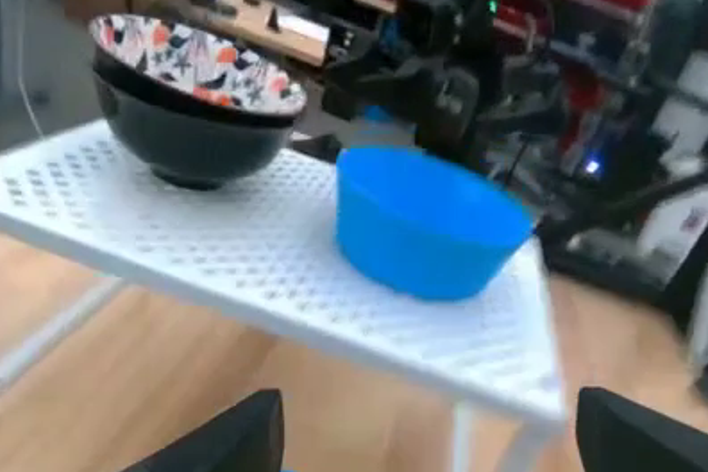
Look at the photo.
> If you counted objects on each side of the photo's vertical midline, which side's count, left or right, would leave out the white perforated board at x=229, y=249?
Right
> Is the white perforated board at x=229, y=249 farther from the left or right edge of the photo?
Right
